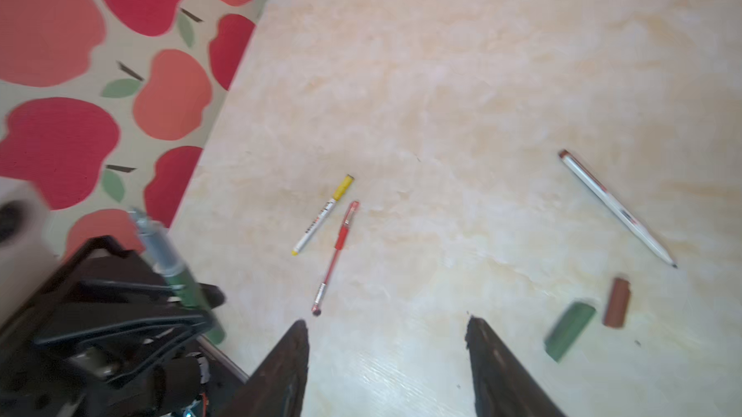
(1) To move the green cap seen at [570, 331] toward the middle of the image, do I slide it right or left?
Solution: left
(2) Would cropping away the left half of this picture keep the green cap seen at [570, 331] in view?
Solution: yes
